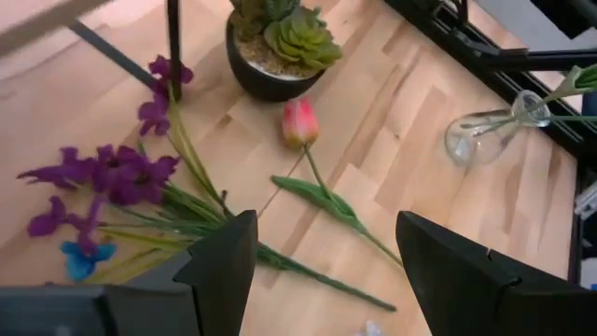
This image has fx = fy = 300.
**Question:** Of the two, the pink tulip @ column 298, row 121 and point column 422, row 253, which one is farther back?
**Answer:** The pink tulip @ column 298, row 121, by depth.

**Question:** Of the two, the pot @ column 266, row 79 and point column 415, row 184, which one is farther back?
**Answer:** Point column 415, row 184, by depth.

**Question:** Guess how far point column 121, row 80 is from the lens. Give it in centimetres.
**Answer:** 29.0 centimetres from the camera.

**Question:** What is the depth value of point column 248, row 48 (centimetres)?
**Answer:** The depth is 26.6 centimetres.

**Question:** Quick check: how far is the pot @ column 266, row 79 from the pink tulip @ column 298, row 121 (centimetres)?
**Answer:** 5.2 centimetres or so.

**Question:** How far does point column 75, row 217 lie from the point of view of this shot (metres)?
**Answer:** Estimated at 0.228 metres.

